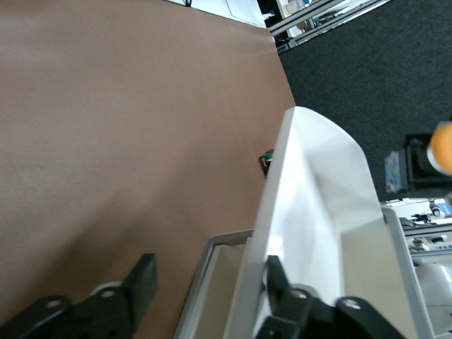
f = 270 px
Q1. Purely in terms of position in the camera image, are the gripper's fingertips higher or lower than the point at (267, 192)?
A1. In the camera image, the gripper's fingertips appear lower than the point at (267, 192).

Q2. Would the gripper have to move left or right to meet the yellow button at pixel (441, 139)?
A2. Right for the yellow button at pixel (441, 139).

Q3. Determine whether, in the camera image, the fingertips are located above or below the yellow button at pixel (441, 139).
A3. The fingertips appear below the yellow button at pixel (441, 139) in the camera image.

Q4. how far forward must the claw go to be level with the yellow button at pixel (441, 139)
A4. 0.109 m or so.

